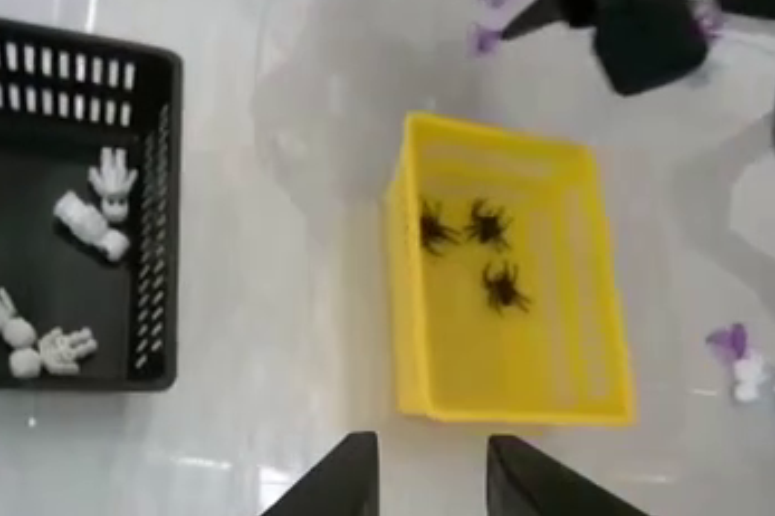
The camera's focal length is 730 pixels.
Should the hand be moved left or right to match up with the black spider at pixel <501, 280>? right
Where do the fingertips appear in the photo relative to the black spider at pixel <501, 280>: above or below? below
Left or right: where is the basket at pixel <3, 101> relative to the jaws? left
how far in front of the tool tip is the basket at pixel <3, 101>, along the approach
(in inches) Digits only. 9.8
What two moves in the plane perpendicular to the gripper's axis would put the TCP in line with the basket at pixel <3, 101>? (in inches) left 7.0 and up 1.8
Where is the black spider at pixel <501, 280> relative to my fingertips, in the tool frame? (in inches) right 2.5, down 2.0 and forward 11.8
